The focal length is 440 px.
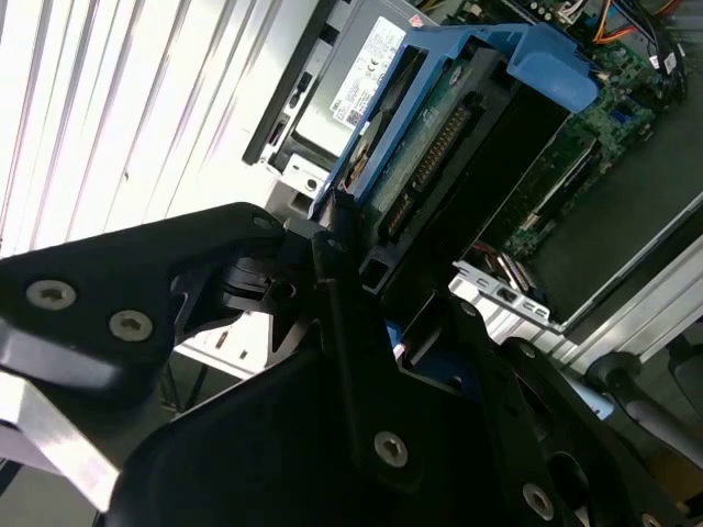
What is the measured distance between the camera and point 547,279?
1.615 feet

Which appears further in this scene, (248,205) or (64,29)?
(64,29)

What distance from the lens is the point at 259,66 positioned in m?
0.464

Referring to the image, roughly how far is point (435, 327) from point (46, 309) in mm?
93

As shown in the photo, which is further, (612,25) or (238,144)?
(238,144)

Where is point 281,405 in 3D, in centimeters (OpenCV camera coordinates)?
(-1.1, 2.4, 7.1)

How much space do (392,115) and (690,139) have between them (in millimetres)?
375

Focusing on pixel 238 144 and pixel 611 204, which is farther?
pixel 238 144

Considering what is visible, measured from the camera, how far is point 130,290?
0.075 metres

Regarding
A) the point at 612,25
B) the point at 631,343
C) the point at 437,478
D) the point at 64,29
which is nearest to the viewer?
the point at 437,478

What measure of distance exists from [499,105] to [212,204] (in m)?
0.480

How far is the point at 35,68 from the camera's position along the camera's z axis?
466 millimetres

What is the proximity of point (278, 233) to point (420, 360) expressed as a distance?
53 mm

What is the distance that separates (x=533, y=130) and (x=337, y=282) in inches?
2.61

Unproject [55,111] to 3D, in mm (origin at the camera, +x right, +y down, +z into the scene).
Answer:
(-333, -170, 489)

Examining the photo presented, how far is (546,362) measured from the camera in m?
0.119

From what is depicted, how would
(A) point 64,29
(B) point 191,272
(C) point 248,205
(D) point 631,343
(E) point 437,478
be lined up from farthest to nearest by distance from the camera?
1. (D) point 631,343
2. (A) point 64,29
3. (C) point 248,205
4. (B) point 191,272
5. (E) point 437,478

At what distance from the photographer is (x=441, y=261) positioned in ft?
0.435

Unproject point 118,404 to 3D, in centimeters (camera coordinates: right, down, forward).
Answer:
(-3.5, 2.2, 6.6)

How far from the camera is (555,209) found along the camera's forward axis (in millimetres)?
518

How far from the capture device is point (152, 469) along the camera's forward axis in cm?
5.4

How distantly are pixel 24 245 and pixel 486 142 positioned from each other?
2.161 feet

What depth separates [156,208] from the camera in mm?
547
